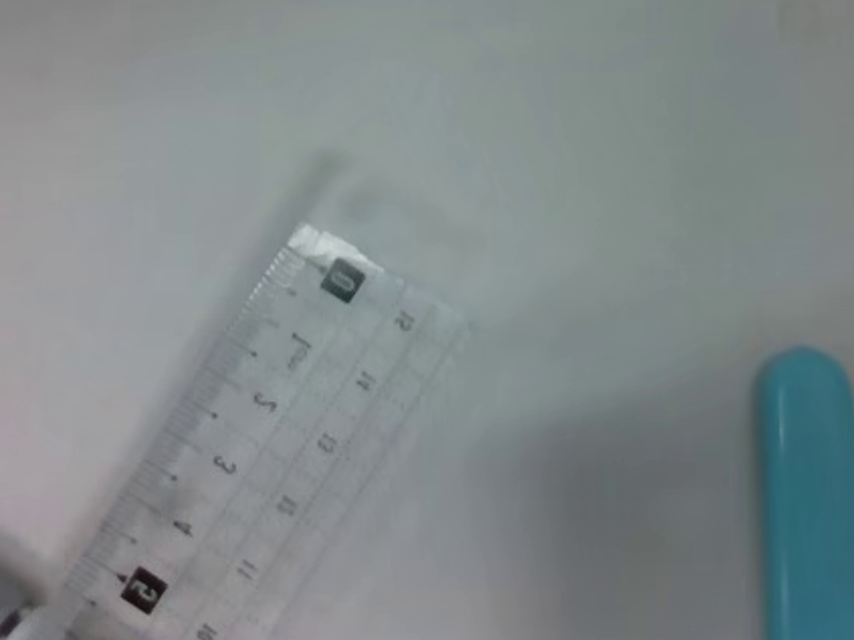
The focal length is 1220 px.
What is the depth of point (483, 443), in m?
0.190
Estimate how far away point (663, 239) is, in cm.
19.9
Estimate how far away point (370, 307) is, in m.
0.193
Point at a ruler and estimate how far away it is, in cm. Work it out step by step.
Pixel: (299, 406)
Opposite edges: (162, 430), (332, 543)
Apparent span = sqrt((332 - 162)^2 + (543 - 430)^2) = 204 px
Actual span: about 3.1 cm
Distance from the camera = focal length * actual span / apparent span = 1220 * 3.1 / 204 = 18.5 cm
